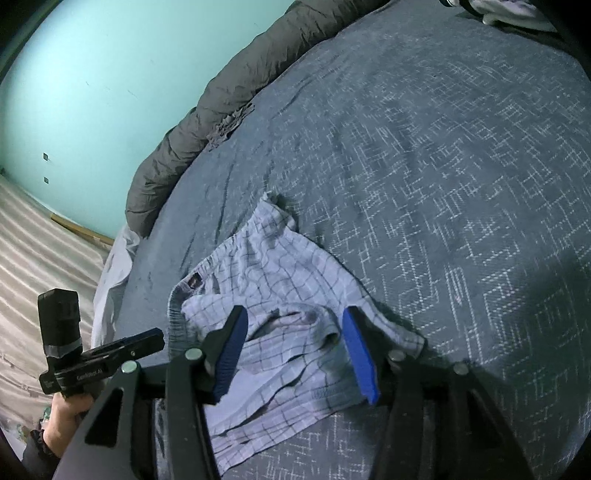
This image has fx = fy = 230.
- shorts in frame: Yes
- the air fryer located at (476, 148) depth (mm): Not in view
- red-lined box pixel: Not in the image
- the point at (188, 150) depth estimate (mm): 785
